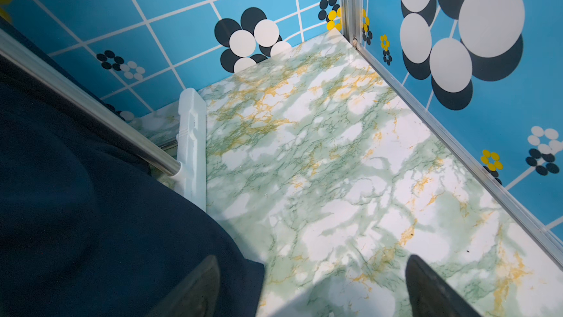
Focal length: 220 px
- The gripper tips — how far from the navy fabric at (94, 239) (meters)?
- That's about 0.19 meters.
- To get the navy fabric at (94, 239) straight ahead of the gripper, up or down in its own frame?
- You'd move down.
